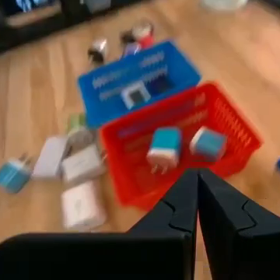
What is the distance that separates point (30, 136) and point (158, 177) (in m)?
0.232

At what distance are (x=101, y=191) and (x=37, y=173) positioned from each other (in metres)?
0.094

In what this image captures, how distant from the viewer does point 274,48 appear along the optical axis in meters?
0.392

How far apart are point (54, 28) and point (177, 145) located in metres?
0.483

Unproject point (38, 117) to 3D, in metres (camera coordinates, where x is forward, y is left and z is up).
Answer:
(0.449, 0.166, 0.038)

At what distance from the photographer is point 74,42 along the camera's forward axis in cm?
57.7

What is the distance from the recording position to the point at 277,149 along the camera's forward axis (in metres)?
0.286

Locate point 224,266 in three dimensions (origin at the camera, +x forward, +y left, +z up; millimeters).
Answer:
(65, -23, -34)

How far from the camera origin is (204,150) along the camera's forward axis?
0.283 m

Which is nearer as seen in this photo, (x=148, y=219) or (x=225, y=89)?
(x=148, y=219)

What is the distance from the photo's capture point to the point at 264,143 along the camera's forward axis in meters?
0.296

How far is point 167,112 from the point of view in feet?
1.038

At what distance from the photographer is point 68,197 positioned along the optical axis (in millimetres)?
300

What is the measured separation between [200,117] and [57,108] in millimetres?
248

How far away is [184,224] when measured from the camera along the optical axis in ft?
0.199

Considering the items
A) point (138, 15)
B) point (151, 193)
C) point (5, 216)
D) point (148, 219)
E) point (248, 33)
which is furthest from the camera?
point (138, 15)

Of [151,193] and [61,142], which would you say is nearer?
[151,193]
